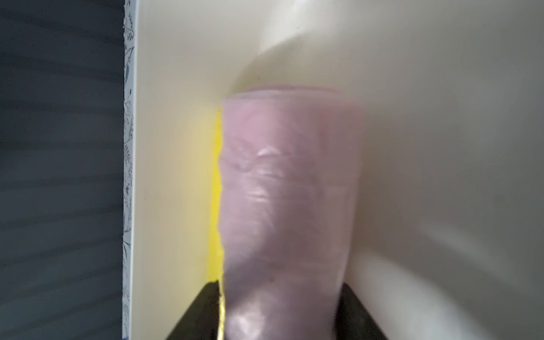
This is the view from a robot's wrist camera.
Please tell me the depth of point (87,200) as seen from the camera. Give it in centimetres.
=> 45.3 centimetres.
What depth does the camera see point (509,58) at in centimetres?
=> 6.9 centimetres.
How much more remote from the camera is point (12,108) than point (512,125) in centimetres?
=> 29.3 centimetres.
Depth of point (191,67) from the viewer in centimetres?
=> 11.6 centimetres.
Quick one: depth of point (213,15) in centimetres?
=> 10.9 centimetres.
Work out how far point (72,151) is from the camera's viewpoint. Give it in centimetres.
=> 42.3 centimetres.
